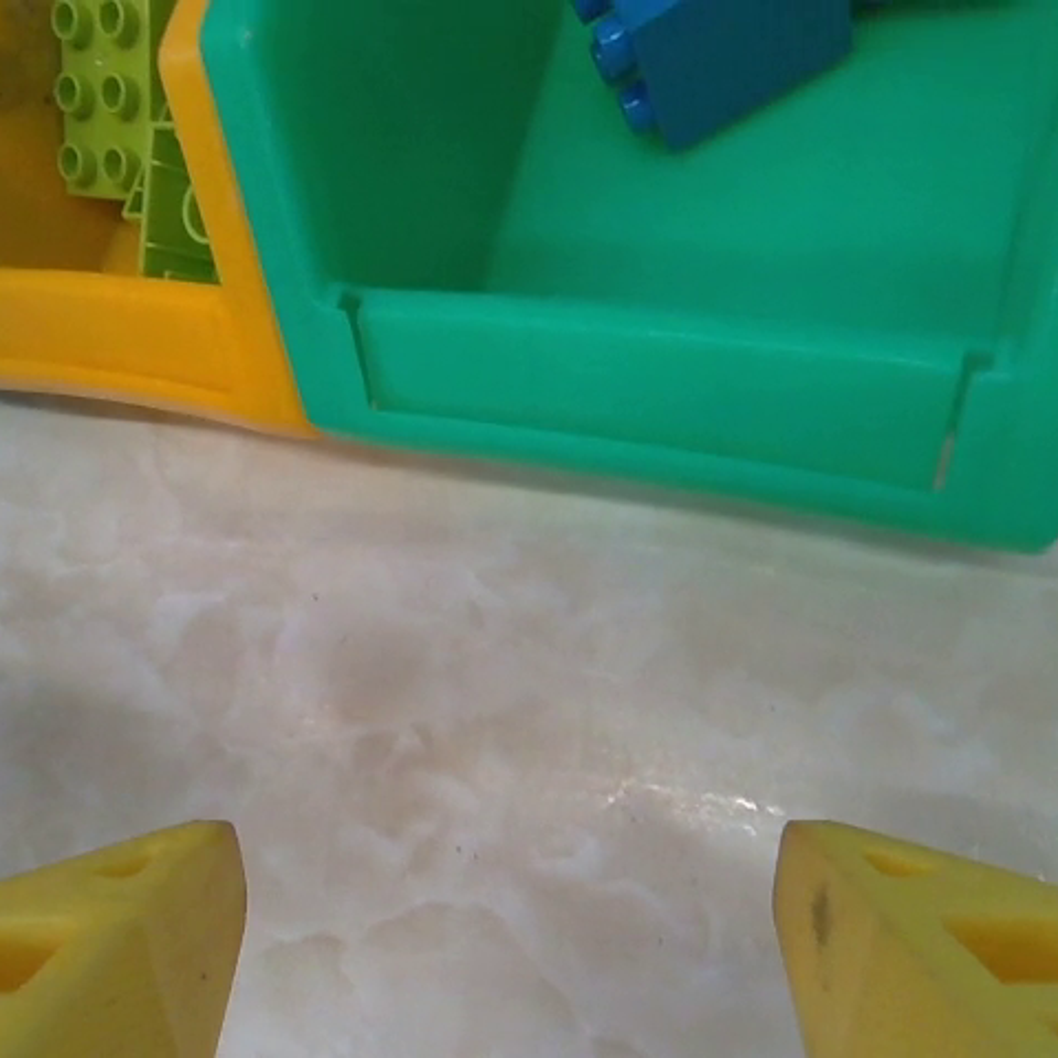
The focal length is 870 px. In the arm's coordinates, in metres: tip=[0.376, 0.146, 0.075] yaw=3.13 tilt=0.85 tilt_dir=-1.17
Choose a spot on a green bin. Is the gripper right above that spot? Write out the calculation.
Green bin: pixel (660, 386)
Where the gripper would land: (661, 845)
Gap right in the image ≈ 0.015 m
Gap up in the image ≈ 0.064 m
Image right, in the arm's axes = (cos(yaw), sin(yaw)) = (cos(3.13), sin(3.13)) = (-1.000, 0.012)
Image up, in the arm's axes = (-sin(yaw), cos(yaw)) = (-0.012, -1.000)
Move = gap right · image right + gap up · image up = 0.015 · (-1.000, 0.012) + 0.064 · (-0.012, -1.000) = (-0.016, -0.064) m
New position = tip + move = (0.376, 0.146) + (-0.016, -0.064) = (0.360, 0.082) m
Length of the move = √((-0.016)² + (-0.064)²) = 0.066 m
Lined up (within 0.02 m)? 0.066 ≥ 0.02, so no
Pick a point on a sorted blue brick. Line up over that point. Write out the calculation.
Sorted blue brick: pixel (715, 54)
Where the gripper would land: (661, 845)
Gap right in the image ≈ 0.025 m
Gap up in the image ≈ 0.138 m
Image right, in the arm's axes = (cos(yaw), sin(yaw)) = (cos(3.13), sin(3.13)) = (-1.000, 0.012)
Image up, in the arm's axes = (-sin(yaw), cos(yaw)) = (-0.012, -1.000)
Move = gap right · image right + gap up · image up = 0.025 · (-1.000, 0.012) + 0.138 · (-0.012, -1.000) = (-0.027, -0.138) m
New position = tip + move = (0.376, 0.146) + (-0.027, -0.138) = (0.349, 0.008) m
Length of the move = √((-0.027)² + (-0.138)²) = 0.141 m
Lined up before the move (within 0.02 m)? 0.141 ≥ 0.02, so no
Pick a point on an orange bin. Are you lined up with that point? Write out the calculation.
Orange bin: pixel (67, 340)
Where the gripper would land: (661, 845)
Gap right in the image ≈ -0.111 m
Gap up in the image ≈ 0.102 m
Image right, in the arm's axes = (cos(yaw), sin(yaw)) = (cos(3.13), sin(3.13)) = (-1.000, 0.012)
Image up, in the arm's axes = (-sin(yaw), cos(yaw)) = (-0.012, -1.000)
Move = gap right · image right + gap up · image up = -0.111 · (-1.000, 0.012) + 0.102 · (-0.012, -1.000) = (0.110, -0.103) m
New position = tip + move = (0.376, 0.146) + (0.110, -0.103) = (0.486, 0.043) m
Length of the move = √(0.110² + (-0.103)²) = 0.151 m
Lined up (within 0.02 m)? 0.151 ≥ 0.02, so no
